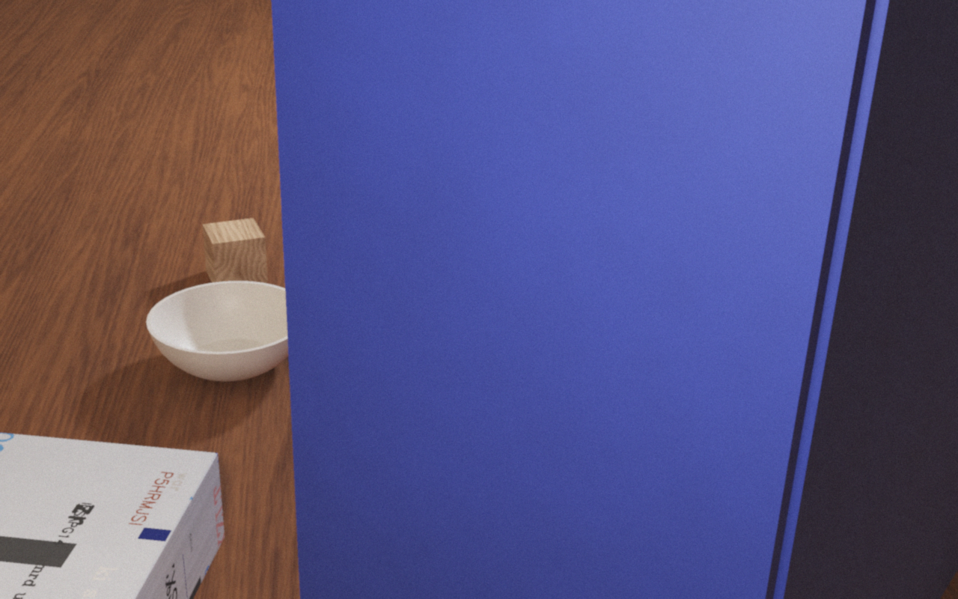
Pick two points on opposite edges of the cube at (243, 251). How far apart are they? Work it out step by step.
Real span ≈ 5.1 cm
Endpoints: (205, 254), (265, 250)
Span in the image = √((265 - 205)² + (254 - 250)²) = 60 px
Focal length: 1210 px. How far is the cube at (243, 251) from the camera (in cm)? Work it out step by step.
Distance from the camera = focal length × real span / span in the image = 1210 × 5.1 / 60 = 102.8 cm
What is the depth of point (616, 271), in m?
0.406
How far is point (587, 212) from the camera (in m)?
0.405
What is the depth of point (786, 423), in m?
0.387
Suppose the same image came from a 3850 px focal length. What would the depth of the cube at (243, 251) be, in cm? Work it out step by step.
Distance from the camera = focal length × real span / span in the image = 3850 × 5.1 / 60 = 327.2 cm
